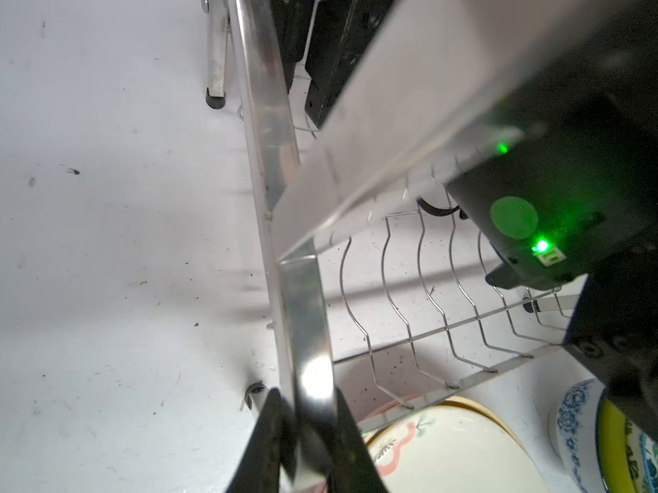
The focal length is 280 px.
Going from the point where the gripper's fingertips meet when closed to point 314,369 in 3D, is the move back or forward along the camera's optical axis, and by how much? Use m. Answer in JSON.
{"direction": "back", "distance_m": 0.024}

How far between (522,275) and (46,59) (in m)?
0.32

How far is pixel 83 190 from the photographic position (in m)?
0.18

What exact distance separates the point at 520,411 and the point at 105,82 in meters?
0.46

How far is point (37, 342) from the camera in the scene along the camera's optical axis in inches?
5.97

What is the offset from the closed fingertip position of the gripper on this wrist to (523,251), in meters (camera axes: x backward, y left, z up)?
(-0.014, -0.080, 0.047)

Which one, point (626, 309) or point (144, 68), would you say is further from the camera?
point (144, 68)

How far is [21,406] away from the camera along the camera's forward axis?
5.64 inches

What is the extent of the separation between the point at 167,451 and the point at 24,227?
162 millimetres

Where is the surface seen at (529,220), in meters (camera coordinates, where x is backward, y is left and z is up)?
(-0.103, -0.069, 0.009)

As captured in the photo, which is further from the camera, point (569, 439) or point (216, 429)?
point (569, 439)

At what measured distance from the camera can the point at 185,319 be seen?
18.7 cm

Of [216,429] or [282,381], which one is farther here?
[216,429]

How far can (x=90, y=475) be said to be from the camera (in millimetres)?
151

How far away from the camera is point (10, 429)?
0.14 metres

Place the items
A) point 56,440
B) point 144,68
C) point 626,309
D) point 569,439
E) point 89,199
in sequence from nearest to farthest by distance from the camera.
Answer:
point 626,309 → point 56,440 → point 89,199 → point 144,68 → point 569,439

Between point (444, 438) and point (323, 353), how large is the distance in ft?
0.64

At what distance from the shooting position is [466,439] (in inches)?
8.63

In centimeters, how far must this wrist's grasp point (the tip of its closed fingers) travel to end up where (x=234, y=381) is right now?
12.1

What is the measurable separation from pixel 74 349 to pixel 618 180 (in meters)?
0.26

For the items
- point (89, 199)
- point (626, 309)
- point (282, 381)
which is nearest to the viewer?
point (282, 381)

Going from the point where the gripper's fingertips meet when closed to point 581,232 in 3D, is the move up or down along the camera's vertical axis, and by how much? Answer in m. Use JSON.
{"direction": "up", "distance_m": 0.053}

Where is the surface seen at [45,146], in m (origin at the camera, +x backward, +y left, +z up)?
(-0.172, 0.197, 0.065)

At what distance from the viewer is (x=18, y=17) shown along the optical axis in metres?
0.18

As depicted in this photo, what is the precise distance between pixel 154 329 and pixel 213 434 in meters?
0.08

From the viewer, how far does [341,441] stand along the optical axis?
2.63 inches

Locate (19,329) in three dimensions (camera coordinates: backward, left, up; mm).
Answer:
(-149, 185, -46)
